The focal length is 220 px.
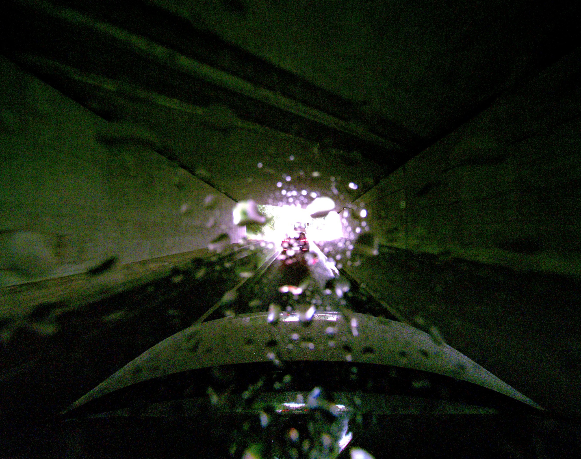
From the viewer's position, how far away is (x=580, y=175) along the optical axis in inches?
197

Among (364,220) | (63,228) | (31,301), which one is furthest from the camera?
(364,220)

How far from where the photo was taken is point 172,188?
12.9 metres

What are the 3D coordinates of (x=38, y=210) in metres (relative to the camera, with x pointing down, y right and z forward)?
(-0.49, -7.32, 6.22)

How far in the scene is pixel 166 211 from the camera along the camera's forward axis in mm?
12190

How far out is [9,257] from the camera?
558cm

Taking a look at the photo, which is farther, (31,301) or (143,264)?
(143,264)

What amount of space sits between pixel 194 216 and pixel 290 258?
8057mm

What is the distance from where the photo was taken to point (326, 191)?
2276 centimetres

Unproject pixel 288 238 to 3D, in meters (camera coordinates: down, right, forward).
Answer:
(0.57, -0.33, 12.38)

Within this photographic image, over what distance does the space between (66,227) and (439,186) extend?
47.4 ft

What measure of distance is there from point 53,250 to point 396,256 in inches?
499

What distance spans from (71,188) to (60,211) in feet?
2.85

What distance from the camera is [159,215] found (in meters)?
11.6

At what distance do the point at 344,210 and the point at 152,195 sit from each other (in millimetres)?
24867

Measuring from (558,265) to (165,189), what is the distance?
15.8 m

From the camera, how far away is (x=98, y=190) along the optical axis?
321 inches

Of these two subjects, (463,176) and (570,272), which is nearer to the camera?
(570,272)

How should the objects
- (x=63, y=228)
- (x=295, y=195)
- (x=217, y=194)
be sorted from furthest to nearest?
(x=295, y=195) > (x=217, y=194) > (x=63, y=228)

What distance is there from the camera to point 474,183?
26.4ft

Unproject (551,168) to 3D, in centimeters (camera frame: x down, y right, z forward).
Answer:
(-150, 657, 556)

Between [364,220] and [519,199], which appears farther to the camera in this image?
[364,220]

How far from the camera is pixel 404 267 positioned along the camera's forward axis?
7.57 meters
